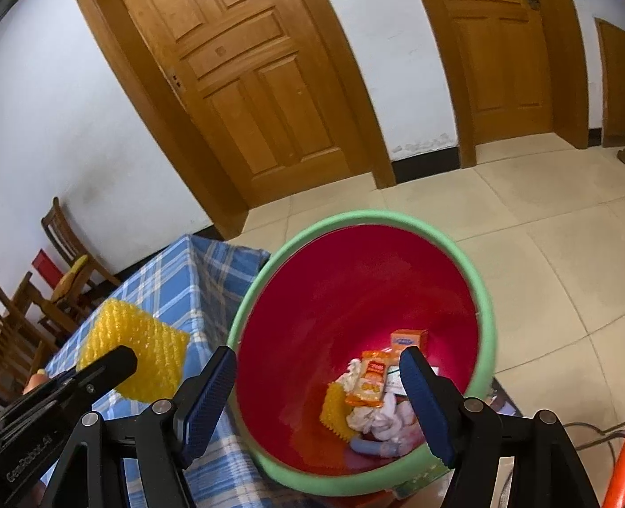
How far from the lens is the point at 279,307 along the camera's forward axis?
304 mm

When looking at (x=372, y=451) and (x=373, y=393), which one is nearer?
(x=372, y=451)

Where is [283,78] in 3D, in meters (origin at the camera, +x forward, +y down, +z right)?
(1.132, -0.851, -0.146)

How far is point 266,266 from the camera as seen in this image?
289 millimetres

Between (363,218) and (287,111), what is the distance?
121.8cm

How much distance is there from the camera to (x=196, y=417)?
0.222ft

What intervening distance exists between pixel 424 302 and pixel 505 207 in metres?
0.90

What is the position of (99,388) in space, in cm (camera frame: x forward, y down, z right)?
(9.7, 6.5, -11.1)

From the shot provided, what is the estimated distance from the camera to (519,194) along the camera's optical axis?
90.8 cm

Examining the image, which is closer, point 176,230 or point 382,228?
point 382,228

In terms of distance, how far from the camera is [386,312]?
355mm

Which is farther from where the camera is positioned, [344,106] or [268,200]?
[268,200]

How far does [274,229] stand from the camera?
55.15 inches

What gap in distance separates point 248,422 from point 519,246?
962mm

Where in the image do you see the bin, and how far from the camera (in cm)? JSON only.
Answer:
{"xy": [489, 312], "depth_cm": 15.1}

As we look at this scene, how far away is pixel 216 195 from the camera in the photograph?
1384 mm

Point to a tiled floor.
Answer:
[571,258]

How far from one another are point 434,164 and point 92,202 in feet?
6.49

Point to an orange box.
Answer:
(409,341)

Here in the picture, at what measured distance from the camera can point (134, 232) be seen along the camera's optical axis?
1498 mm
